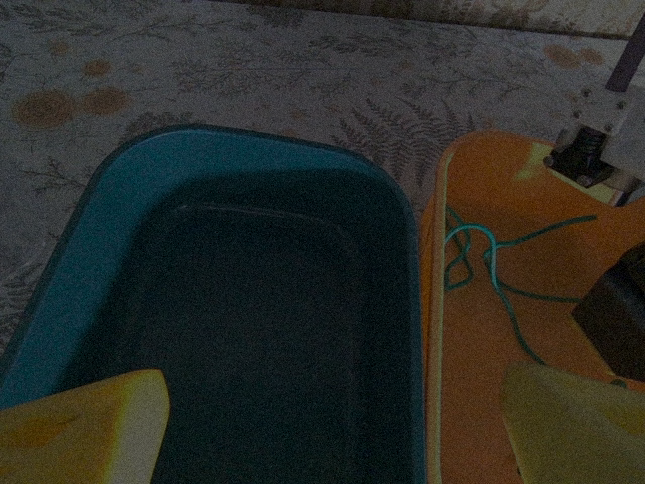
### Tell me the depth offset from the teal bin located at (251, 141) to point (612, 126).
-6.2 centimetres.

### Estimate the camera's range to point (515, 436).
8.8 centimetres.

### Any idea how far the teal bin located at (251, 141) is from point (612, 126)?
16.9 centimetres.

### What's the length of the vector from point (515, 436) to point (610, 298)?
13.0 centimetres.

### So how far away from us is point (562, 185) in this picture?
27.7 centimetres.

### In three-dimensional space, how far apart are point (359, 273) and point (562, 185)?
16.0 centimetres.

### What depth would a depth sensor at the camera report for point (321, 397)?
21.7 centimetres.

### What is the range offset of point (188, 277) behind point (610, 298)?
5.7 centimetres.

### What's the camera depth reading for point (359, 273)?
25.6 centimetres.

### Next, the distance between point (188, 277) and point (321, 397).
10.6 centimetres.

